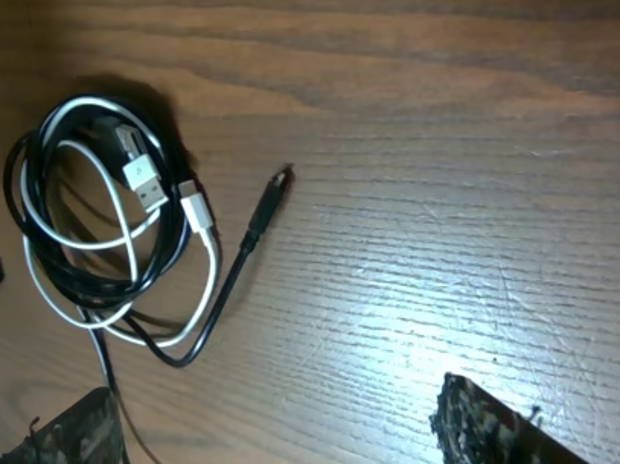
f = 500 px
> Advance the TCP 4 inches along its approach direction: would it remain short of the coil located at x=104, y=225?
Yes.
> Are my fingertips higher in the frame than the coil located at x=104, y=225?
No.
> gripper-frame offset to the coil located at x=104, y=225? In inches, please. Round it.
Left 4 inches, down 1 inch, forward 7 inches.
